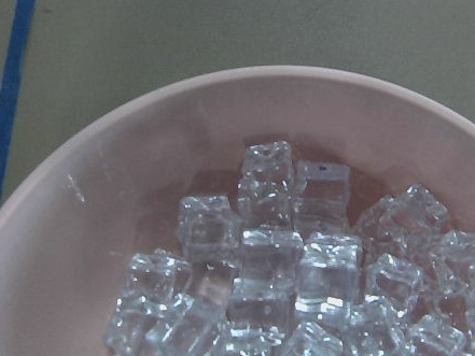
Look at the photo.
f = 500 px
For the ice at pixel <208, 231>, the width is 0.03 m.
